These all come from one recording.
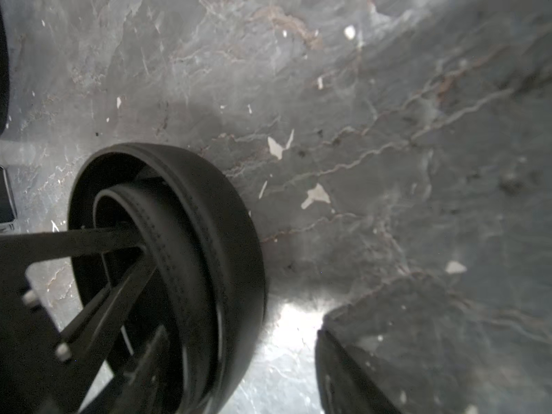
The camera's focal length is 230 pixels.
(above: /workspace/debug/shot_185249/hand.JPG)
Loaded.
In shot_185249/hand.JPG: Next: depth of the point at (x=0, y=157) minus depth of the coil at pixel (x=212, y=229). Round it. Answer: 15 cm
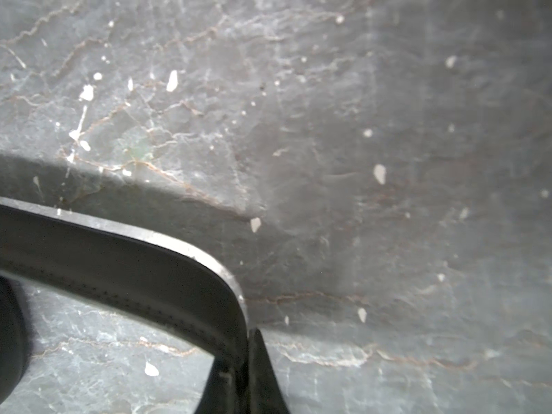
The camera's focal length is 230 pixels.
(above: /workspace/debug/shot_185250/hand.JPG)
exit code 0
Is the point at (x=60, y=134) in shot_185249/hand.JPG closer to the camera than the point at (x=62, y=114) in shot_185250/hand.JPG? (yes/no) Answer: No
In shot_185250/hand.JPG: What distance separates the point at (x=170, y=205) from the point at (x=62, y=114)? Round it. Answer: 6 cm
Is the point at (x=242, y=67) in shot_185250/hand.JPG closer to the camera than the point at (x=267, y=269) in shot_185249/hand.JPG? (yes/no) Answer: Yes
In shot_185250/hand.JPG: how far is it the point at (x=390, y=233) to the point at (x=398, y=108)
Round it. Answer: 4 cm
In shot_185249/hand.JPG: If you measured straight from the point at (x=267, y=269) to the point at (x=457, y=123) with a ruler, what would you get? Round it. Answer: 8 cm
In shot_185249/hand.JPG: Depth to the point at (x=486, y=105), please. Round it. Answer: 7 cm
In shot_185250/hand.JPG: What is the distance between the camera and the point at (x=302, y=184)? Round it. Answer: 9 cm
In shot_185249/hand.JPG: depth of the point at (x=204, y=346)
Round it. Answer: 8 cm
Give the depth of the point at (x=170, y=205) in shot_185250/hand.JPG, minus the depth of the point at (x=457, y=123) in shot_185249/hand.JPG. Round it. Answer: 2 cm
